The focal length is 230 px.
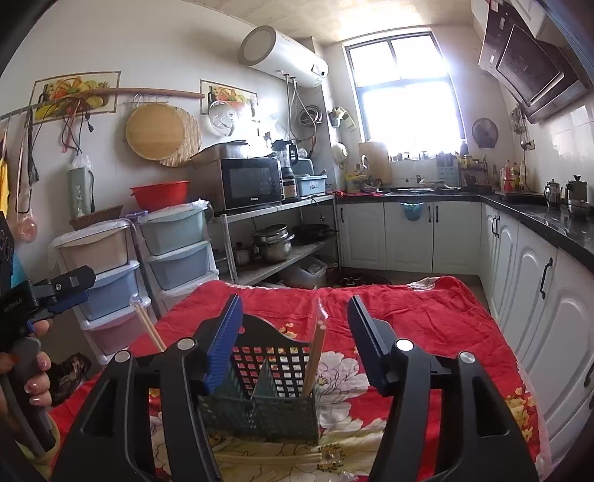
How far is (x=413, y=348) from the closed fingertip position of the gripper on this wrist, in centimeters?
7.3

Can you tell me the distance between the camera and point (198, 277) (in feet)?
3.206

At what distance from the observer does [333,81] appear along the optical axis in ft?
7.010

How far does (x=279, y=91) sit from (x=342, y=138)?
0.853 meters

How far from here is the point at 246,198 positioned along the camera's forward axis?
113.4 cm

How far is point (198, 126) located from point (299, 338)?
1381 mm

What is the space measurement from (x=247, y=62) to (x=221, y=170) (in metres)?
1.172

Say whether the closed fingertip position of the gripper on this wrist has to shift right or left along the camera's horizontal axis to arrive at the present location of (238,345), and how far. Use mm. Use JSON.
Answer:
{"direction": "left", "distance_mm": 69}

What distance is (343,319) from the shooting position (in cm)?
45.8

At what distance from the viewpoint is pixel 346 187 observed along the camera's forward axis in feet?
7.604

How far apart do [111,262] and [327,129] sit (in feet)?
6.934

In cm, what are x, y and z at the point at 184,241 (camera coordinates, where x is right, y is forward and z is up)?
(-47.1, 89.6, 1.0)

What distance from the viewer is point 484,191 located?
53.08 inches

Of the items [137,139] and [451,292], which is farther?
[137,139]

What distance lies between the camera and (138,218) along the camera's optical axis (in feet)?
2.367

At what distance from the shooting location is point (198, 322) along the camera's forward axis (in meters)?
0.508

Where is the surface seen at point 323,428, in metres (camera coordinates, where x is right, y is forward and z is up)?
(0.037, 0.220, -0.235)

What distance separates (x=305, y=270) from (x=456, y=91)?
2.314 meters

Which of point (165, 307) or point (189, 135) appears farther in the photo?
point (189, 135)

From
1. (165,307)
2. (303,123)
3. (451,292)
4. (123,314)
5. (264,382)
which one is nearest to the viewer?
(264,382)

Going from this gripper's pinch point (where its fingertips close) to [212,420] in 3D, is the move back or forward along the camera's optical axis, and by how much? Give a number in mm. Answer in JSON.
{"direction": "forward", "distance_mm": 82}

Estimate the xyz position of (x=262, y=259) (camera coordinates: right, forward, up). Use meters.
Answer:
(-0.206, 1.451, -0.097)

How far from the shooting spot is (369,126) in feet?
7.149

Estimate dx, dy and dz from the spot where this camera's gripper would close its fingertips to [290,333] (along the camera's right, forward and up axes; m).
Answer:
(-0.009, 0.301, -0.142)

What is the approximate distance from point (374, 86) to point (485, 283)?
7.388 feet

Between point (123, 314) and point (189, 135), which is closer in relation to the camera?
point (123, 314)

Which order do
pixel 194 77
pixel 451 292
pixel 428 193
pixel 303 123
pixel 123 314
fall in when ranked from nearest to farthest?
1. pixel 451 292
2. pixel 123 314
3. pixel 194 77
4. pixel 428 193
5. pixel 303 123
